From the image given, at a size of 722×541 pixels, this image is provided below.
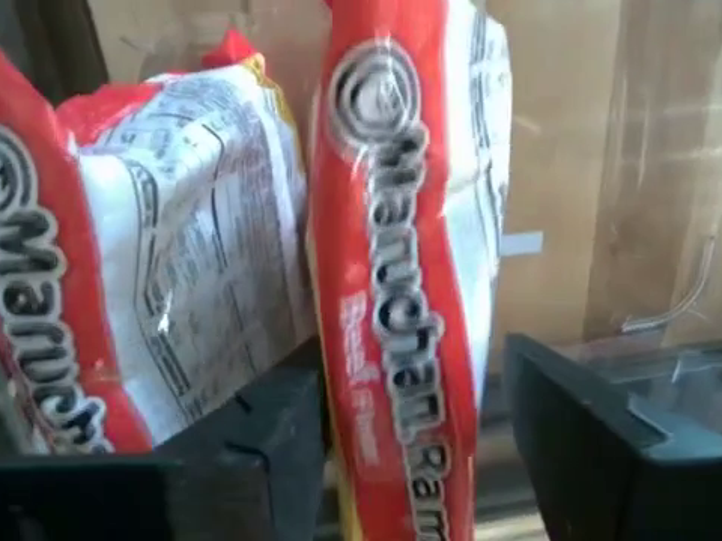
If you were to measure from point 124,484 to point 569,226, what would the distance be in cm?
20.0

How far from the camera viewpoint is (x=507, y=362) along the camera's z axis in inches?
3.89

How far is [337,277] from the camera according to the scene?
0.273 feet

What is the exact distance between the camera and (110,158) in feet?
0.254

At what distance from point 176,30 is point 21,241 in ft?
0.386

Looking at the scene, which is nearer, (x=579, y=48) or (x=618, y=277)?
(x=579, y=48)

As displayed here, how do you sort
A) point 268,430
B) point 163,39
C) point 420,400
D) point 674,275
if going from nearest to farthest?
point 268,430
point 420,400
point 163,39
point 674,275

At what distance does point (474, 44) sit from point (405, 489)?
83 millimetres

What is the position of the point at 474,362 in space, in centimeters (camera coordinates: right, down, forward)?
(2.1, 1.7, 8.7)

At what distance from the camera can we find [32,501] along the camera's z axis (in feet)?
0.120

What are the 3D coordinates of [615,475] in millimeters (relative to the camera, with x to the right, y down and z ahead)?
(33, 27, 62)

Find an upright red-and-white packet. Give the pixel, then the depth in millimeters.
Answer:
(399,286), 82 millimeters

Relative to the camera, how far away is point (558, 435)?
77 millimetres

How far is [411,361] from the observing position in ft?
0.276

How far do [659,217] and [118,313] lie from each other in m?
0.213

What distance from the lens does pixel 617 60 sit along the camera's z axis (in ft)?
0.590

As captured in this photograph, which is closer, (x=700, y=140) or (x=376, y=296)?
(x=376, y=296)

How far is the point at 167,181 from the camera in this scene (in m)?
0.084
